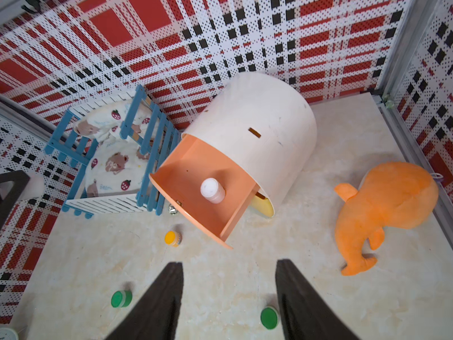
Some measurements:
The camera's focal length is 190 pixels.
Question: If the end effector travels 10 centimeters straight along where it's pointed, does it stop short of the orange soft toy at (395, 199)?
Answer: yes

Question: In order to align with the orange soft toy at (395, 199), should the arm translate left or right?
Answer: right

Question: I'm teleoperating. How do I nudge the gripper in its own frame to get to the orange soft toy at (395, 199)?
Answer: right 29.3 centimeters, then down 10.7 centimeters, then forward 21.4 centimeters

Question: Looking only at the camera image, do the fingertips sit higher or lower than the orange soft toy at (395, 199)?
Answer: lower

